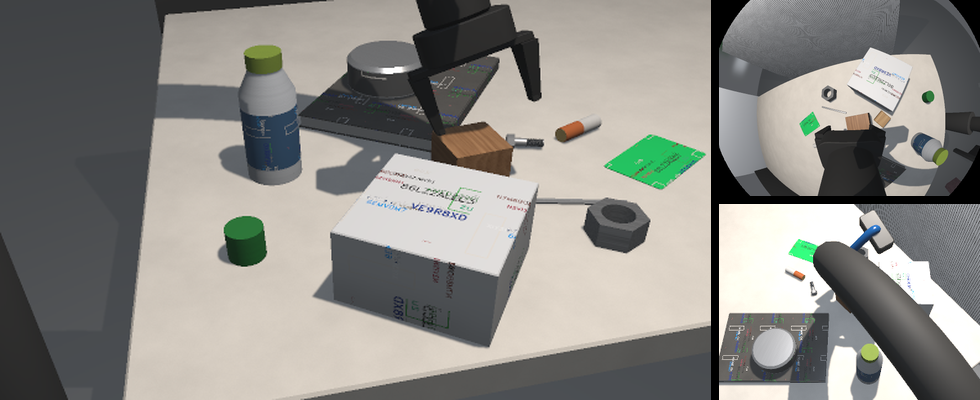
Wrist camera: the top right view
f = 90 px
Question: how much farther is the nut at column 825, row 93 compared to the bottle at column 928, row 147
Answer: Roughly 15.6 cm.

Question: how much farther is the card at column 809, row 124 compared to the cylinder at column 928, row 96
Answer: Roughly 11.0 cm.

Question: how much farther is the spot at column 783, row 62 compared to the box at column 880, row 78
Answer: Roughly 44.3 cm.

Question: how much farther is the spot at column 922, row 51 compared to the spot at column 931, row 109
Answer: Roughly 64.7 cm.

